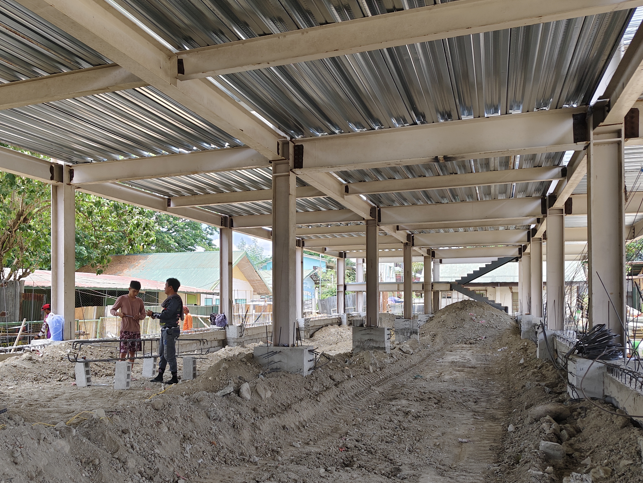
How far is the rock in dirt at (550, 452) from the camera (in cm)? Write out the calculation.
Edges: (539, 450), (565, 450)
Actual size ≈ 31.1 cm
Size in pixels = 565 − 539 = 26 px
Focal length ≈ 500 px
Depth = focal length × actual size / size in pixels = 500 × 31.1 / 26 = 598.1 cm
